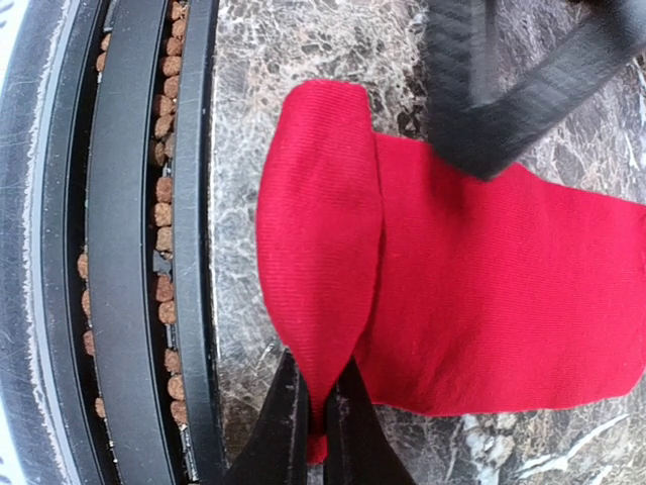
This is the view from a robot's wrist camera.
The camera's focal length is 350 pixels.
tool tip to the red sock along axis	2.0 centimetres
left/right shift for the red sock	4.8 centimetres to the right
